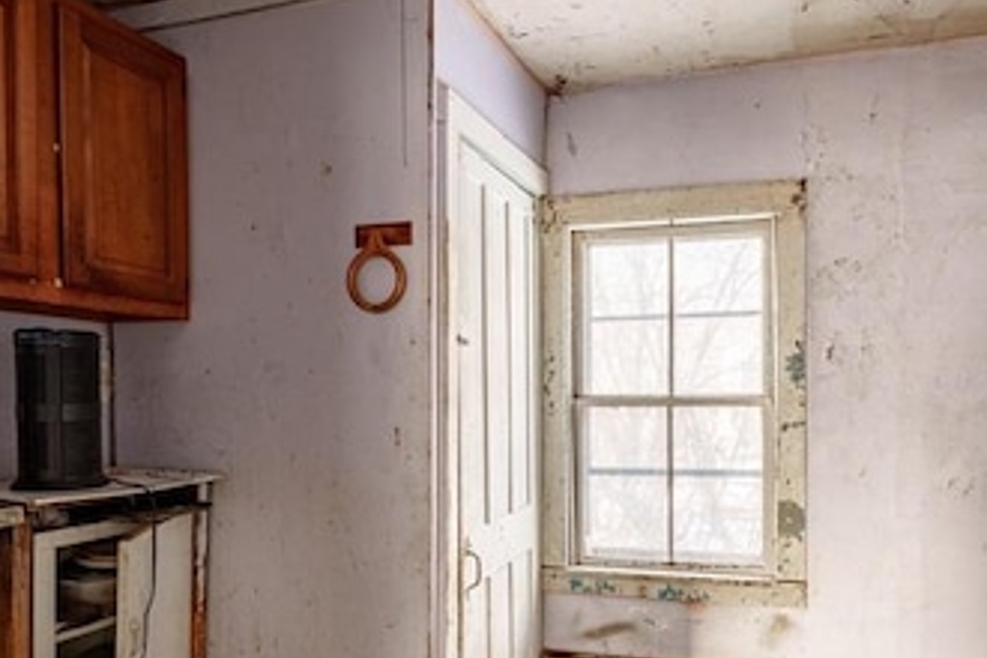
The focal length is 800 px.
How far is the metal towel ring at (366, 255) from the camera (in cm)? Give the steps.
Edge pixels: (378, 222), (378, 314)
True size ≈ 26.3 cm
Apparent size = 314 - 222 = 92 px
Depth = focal length * true size / apparent size = 800 * 26.3 / 92 = 228.7 cm
